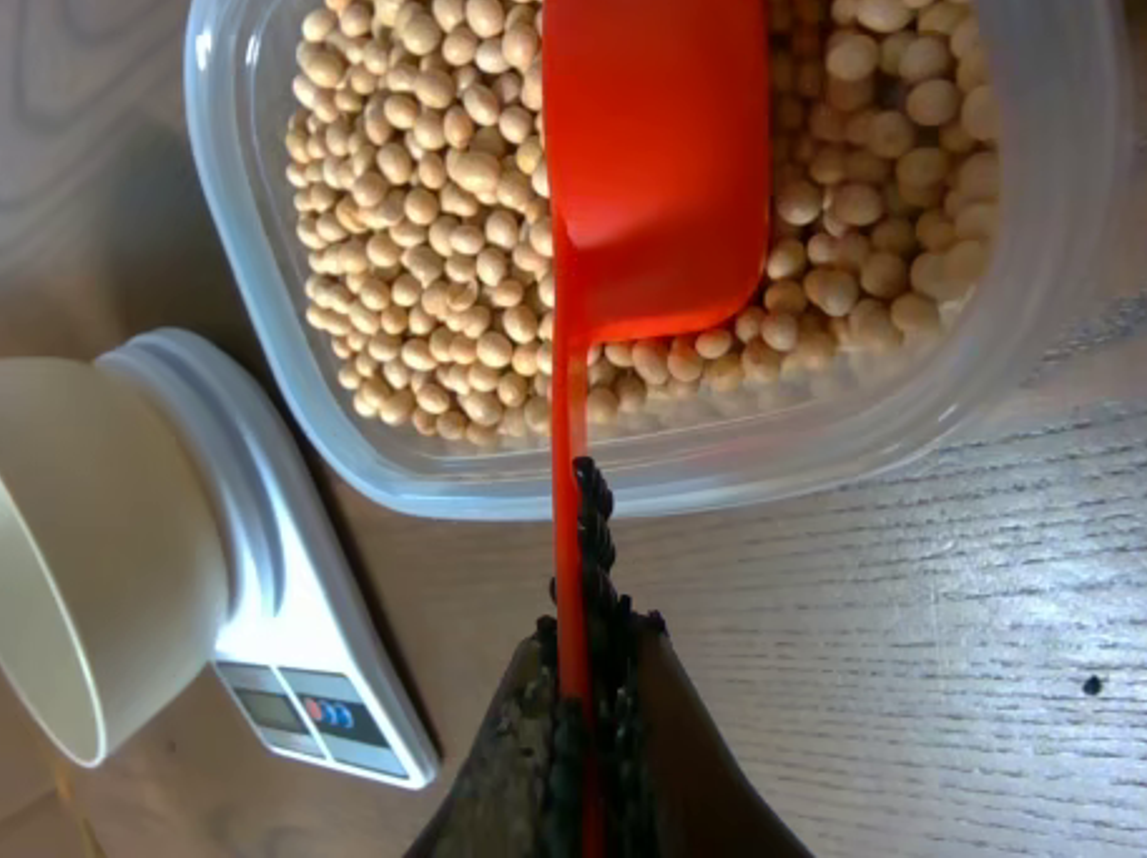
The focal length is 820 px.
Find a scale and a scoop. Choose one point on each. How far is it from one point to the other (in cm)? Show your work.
Scale: at (302, 658), depth ≈ 35.4 cm
Scoop: at (653, 18), depth ≈ 10.7 cm
Offset in the image plane ≈ 20.7 cm
Depth offset = 35.4 - 10.7 = 24.7 cm
Total distance = √(offset in the image plane² + depth offset²) = √(20.7² + 24.7²) = 32.2 cm
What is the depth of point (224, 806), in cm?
58.9
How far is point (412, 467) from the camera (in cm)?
16.9
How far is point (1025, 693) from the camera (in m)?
0.173
